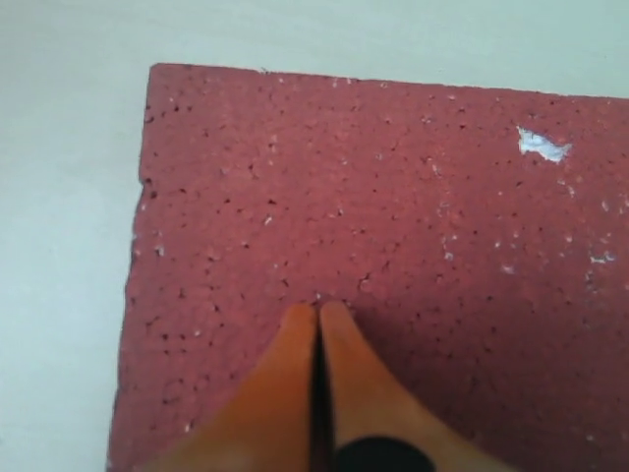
Along the camera's viewing axis, the surface at column 28, row 266 is 162 millimetres out.
Along the camera's viewing axis, the surface at column 291, row 156 is 150 millimetres out.
The segment joining the surface at column 514, row 379 and the surface at column 291, row 156 has a length of 92 millimetres.
Looking through the camera, the surface at column 68, row 295 is about 161 millimetres away.
The camera is separated from the surface at column 529, row 419 by 136 millimetres.
Of the pair the surface at column 514, row 379 and the surface at column 425, row 445, the one farther out is the surface at column 514, row 379.
The scene depth at the surface at column 250, row 124 is 152 millimetres.
A string stretched from the surface at column 425, row 445 to the surface at column 28, row 266 would measure 147 millimetres.
